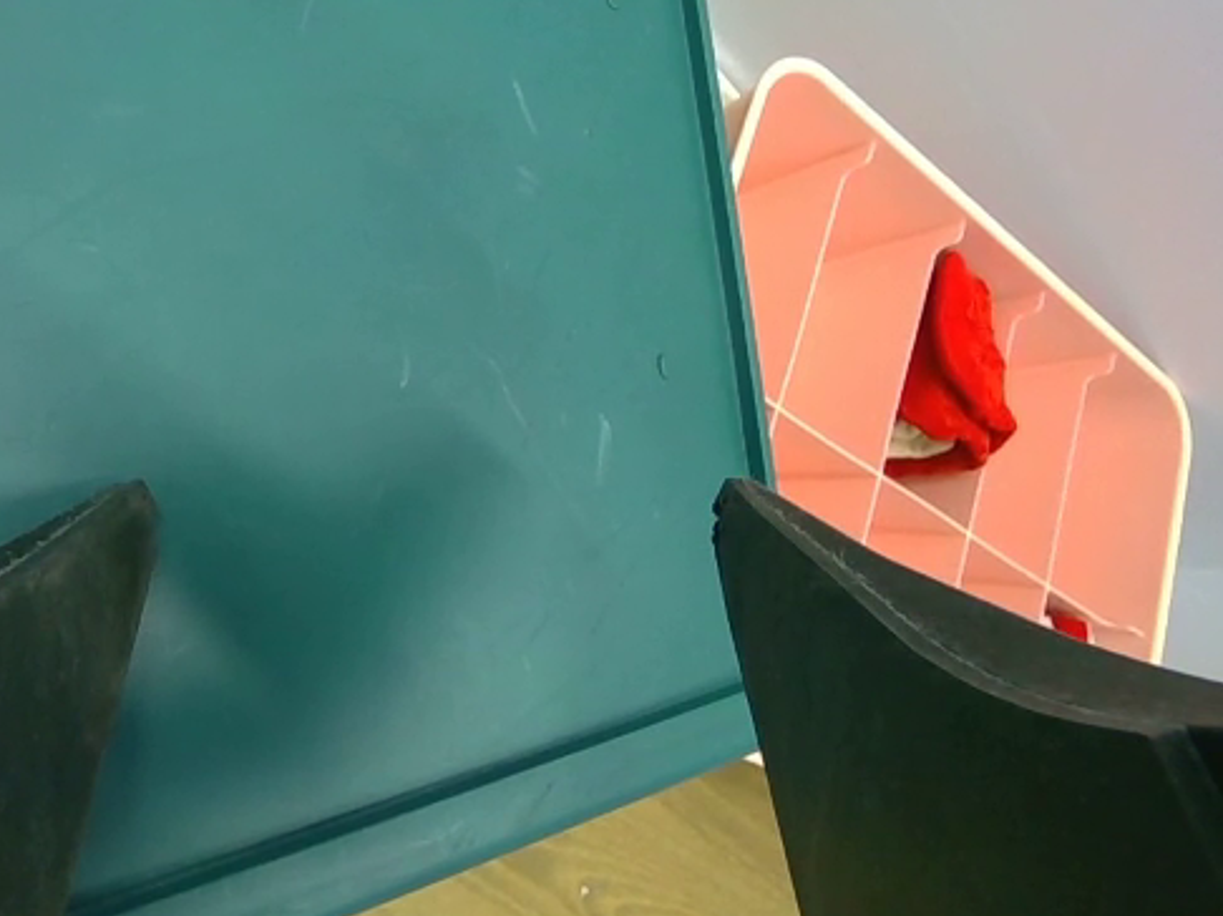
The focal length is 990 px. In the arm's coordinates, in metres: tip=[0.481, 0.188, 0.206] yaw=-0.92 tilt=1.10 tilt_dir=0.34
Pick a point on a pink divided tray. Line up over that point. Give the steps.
Pink divided tray: at (1058, 532)
Going straight down, the gripper lands at: (362, 508)
Gap right in the image ~ 0.372 m
Gap up in the image ~ -0.013 m
Image right, in the arm's axes = (cos(yaw), sin(yaw)) = (cos(-0.92), sin(-0.92)) = (0.606, -0.796)
Image up, in the arm's axes = (-sin(yaw), cos(yaw)) = (0.796, 0.606)
Move = gap right * image right + gap up * image up = 0.372 * (0.606, -0.796) + (-0.013) * (0.796, 0.606) = (0.215, -0.304) m
New position = tip + move = (0.481, 0.188) + (0.215, -0.304) = (0.696, -0.116) m
Distance to move = sqrt(0.215**2 + (-0.304)**2) = 0.372 m
Lined up before moving (within 0.02 m)? 0.372 >= 0.02, so no
